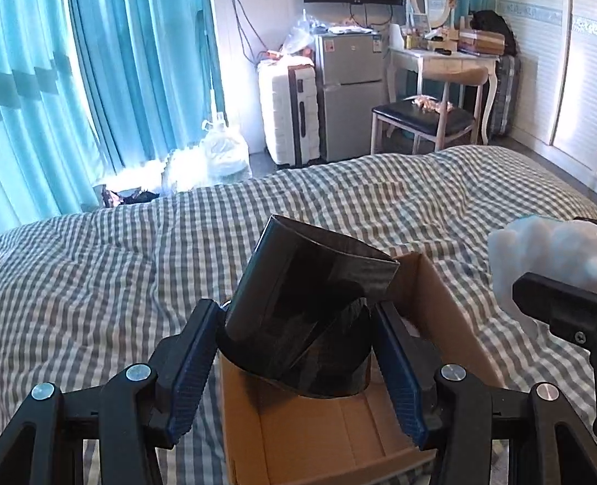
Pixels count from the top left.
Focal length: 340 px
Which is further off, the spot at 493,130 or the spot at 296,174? spot at 493,130
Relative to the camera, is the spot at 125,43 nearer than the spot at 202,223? no
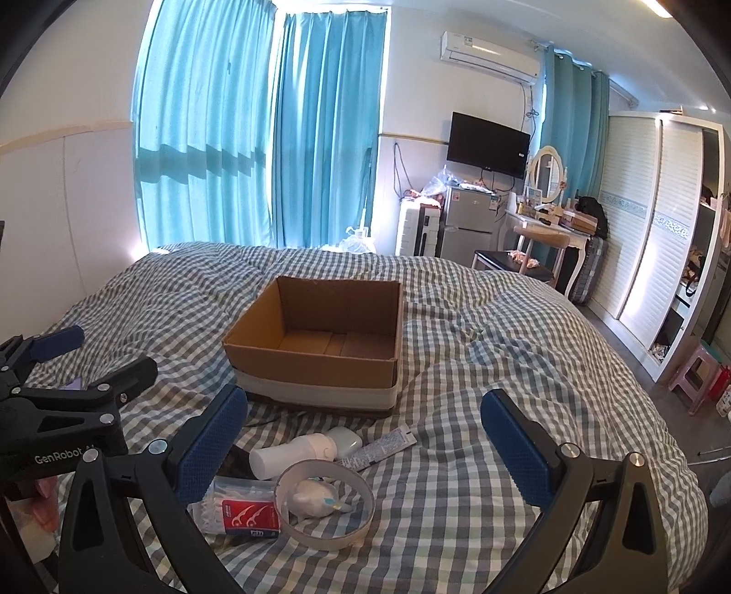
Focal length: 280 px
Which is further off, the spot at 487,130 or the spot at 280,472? spot at 487,130
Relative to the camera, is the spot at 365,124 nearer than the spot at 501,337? no
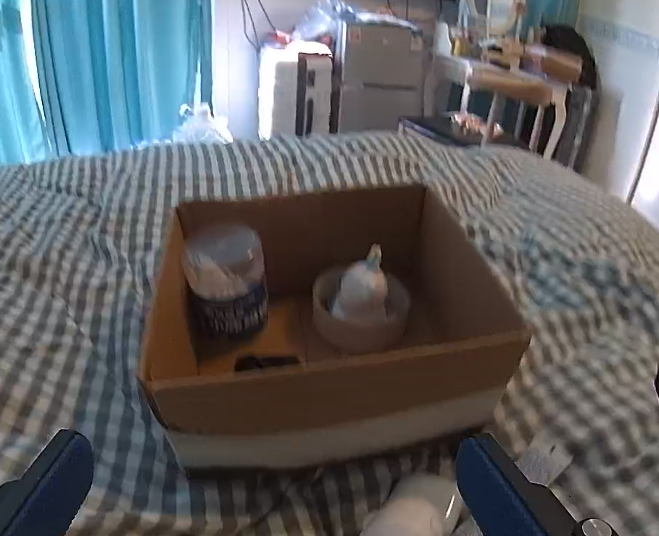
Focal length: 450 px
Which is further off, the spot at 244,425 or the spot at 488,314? spot at 488,314
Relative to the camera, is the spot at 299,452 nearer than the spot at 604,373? yes
